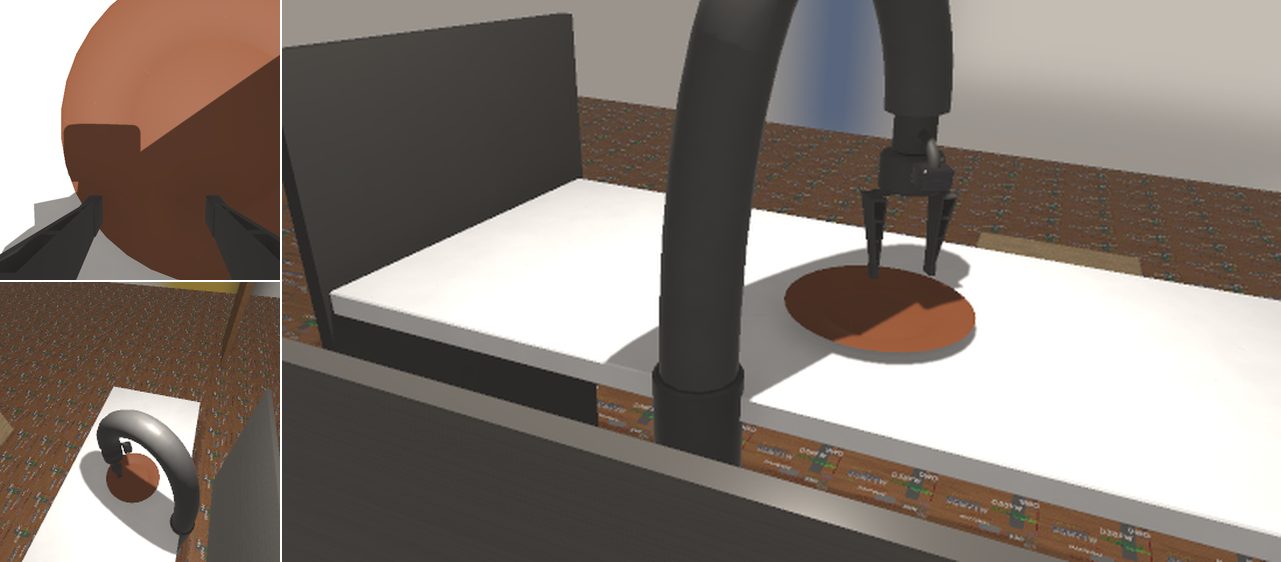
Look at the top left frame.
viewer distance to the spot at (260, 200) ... 14.9 cm
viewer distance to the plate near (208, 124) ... 15.0 cm
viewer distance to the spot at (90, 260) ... 16.7 cm
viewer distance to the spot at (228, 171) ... 15.0 cm
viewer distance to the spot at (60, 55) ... 16.1 cm
